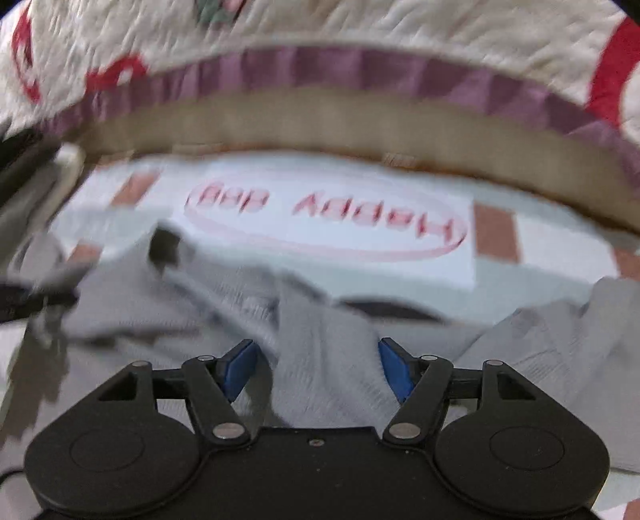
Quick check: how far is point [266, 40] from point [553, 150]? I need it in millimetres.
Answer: 269
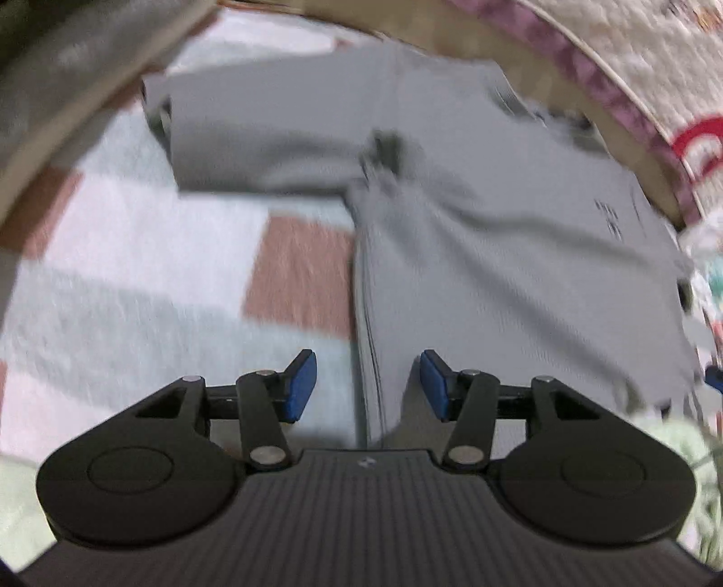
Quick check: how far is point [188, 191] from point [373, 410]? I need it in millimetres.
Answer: 156
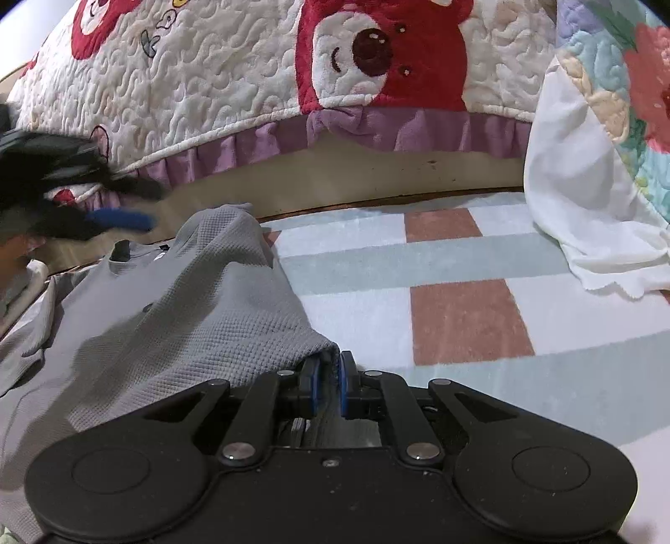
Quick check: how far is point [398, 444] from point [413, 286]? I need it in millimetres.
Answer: 158
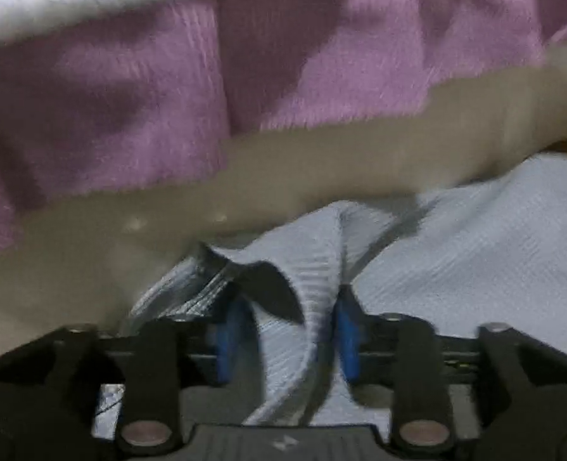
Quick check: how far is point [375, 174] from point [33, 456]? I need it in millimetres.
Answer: 160
